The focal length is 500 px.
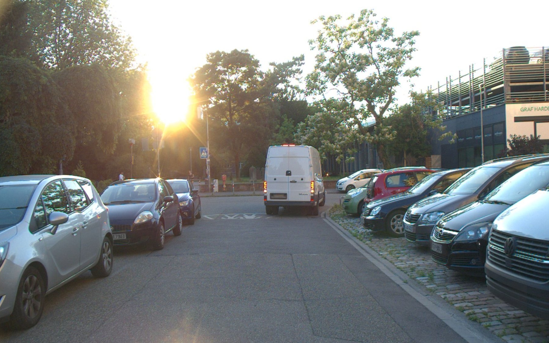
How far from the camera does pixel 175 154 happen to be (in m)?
79.6

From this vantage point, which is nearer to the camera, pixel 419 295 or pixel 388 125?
pixel 419 295

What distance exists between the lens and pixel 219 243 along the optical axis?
1129 cm

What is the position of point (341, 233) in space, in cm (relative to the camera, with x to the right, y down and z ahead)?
(189, 165, 1392)

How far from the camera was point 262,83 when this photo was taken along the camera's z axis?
59791mm

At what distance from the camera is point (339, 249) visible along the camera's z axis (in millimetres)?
10497

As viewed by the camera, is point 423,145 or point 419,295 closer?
point 419,295

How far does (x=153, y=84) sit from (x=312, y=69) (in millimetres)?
16348

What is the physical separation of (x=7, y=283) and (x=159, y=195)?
21.1 ft

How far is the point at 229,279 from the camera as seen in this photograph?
7463 millimetres

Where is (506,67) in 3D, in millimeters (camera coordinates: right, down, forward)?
(17703, -7605, 37530)

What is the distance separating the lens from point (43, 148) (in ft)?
55.6

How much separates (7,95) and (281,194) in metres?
9.69

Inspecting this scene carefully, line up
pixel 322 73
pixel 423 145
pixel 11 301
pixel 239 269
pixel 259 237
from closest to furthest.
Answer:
pixel 11 301
pixel 239 269
pixel 259 237
pixel 322 73
pixel 423 145

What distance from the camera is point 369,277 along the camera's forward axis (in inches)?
308

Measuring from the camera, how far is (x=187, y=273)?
26.1 feet

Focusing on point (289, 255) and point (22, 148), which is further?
point (22, 148)

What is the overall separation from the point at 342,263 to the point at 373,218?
3131 millimetres

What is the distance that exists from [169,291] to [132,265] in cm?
259

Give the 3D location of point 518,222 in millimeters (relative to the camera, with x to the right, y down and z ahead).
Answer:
(2365, 474, 4764)

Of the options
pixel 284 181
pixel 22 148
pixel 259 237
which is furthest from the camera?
pixel 284 181

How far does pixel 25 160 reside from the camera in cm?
1603

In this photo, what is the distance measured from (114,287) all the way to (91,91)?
13128 millimetres
